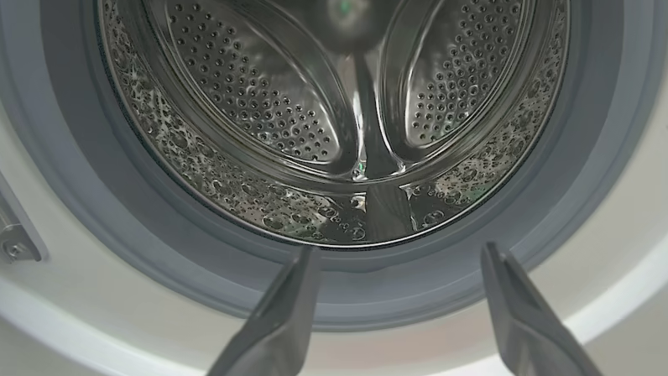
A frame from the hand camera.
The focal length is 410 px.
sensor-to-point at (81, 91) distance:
25.7 cm
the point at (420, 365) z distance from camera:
32.5 cm
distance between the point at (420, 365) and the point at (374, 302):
7.5 cm
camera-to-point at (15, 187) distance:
24.0 cm
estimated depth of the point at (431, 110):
57.3 cm
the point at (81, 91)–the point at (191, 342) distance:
18.4 cm
